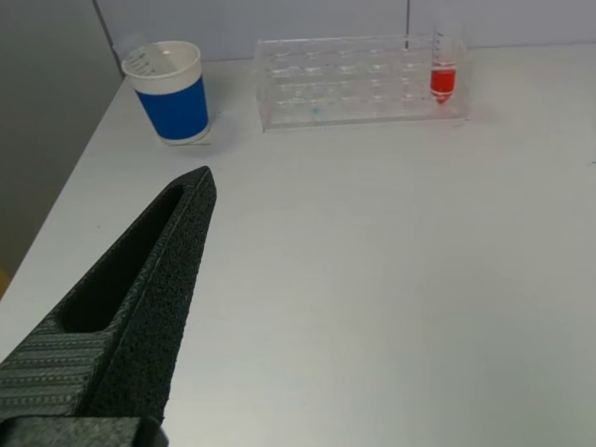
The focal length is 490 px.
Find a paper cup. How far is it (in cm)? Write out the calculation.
Location: (167, 80)
Opposite edges: (151, 43), (202, 136)
Span in the image = sqrt((202 - 151)^2 + (136 - 43)^2) = 106 px
True span: about 11.1 cm
Distance = focal length * true span / span in the image = 490 * 11.1 / 106 = 51.3 cm
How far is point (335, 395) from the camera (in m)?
0.341
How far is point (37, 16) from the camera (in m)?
0.659
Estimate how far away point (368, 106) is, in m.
0.584
